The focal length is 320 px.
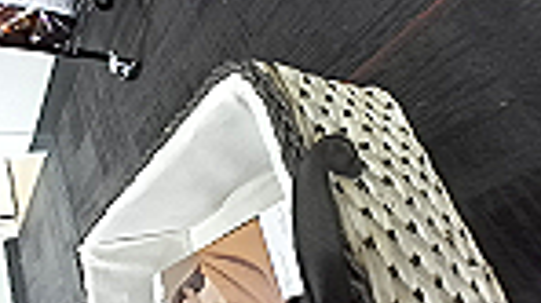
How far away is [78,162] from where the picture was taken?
4.745 feet

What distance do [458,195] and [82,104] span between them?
1.454 m

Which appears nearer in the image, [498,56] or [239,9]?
[498,56]

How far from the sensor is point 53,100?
1.496 metres

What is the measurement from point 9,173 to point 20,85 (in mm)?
1705

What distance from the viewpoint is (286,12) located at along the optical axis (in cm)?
60.2

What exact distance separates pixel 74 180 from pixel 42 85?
1.477 ft

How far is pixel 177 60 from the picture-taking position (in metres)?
0.858

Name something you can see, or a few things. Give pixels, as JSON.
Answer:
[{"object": "brown printed card", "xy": [228, 279]}]

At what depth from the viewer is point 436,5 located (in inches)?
16.69

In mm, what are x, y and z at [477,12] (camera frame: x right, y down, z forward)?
(253, -170, 392)

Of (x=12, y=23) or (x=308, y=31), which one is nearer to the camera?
(x=308, y=31)

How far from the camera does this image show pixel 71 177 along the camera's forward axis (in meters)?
1.543

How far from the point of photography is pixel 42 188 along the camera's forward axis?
1.996 metres

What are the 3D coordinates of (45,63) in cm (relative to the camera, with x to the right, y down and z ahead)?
(-93.1, -36.3, 131.4)

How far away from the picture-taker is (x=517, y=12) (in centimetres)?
36.5

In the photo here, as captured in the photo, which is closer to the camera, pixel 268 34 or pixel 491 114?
pixel 491 114

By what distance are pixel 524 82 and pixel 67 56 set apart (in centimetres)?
100.1
